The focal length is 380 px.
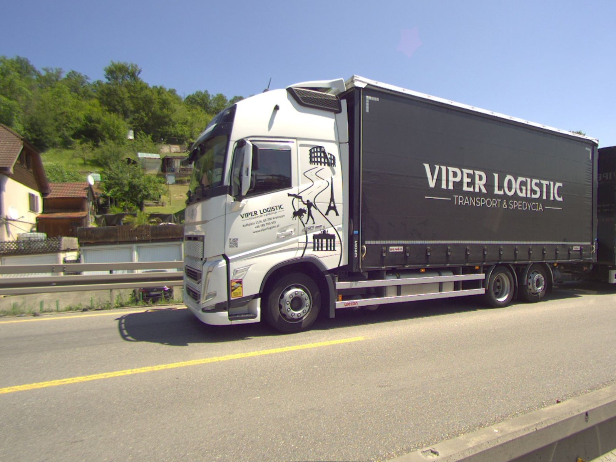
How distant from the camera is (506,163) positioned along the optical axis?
804 centimetres

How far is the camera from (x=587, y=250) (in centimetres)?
960

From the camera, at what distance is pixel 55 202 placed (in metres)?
32.8

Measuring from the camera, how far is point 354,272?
672 cm

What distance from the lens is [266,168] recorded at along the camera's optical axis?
26.2ft

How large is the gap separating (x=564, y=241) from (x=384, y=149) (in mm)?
5837

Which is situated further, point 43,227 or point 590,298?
point 43,227

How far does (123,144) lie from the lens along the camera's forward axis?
55370 mm

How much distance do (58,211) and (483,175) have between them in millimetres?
34181

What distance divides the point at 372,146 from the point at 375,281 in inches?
89.5

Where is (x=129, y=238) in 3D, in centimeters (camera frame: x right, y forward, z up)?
(-1160, 2545, -50)

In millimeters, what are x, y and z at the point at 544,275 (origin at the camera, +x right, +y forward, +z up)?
(5770, 8892, -1048)

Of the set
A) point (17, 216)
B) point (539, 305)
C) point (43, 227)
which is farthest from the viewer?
point (43, 227)

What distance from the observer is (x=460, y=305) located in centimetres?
798

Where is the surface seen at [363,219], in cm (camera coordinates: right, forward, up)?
(95, 645, 19)

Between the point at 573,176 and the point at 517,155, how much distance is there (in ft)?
7.76

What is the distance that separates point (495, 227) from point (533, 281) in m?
1.87

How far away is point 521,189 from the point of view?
8.33m

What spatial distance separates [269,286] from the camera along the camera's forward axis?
586 cm

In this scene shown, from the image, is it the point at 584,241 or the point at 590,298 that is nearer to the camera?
the point at 590,298

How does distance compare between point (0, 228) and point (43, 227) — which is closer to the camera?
point (0, 228)

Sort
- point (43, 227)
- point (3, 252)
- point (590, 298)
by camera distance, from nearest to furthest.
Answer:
point (590, 298)
point (3, 252)
point (43, 227)

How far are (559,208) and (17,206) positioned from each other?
31541 millimetres
